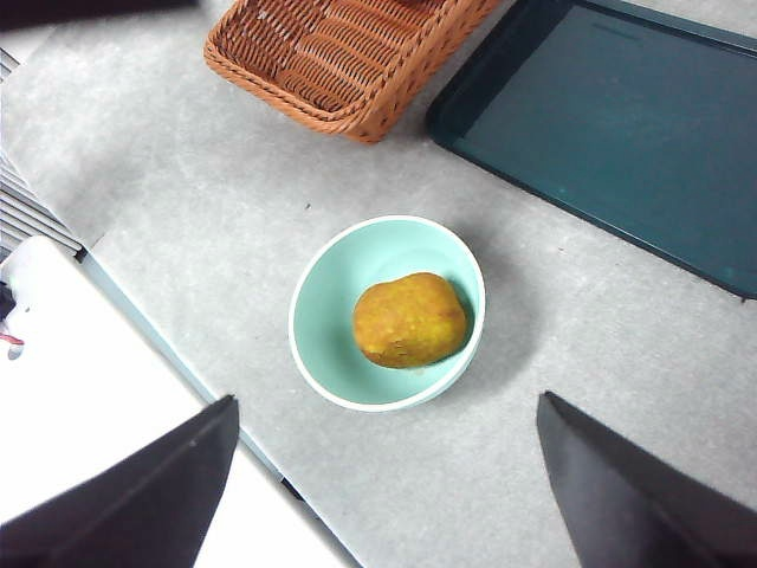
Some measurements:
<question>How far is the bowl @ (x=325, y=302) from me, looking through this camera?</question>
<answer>0.349m</answer>
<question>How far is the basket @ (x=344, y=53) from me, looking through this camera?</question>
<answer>0.461m</answer>
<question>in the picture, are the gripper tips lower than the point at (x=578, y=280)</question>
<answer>Yes</answer>
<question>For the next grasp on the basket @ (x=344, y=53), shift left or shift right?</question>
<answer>Left</answer>
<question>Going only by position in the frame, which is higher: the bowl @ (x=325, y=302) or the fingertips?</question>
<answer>The bowl @ (x=325, y=302)</answer>
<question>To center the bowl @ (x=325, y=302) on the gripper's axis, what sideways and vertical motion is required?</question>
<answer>0.041m to the left; 0.066m down</answer>
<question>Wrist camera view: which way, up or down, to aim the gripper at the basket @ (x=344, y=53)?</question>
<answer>Up</answer>
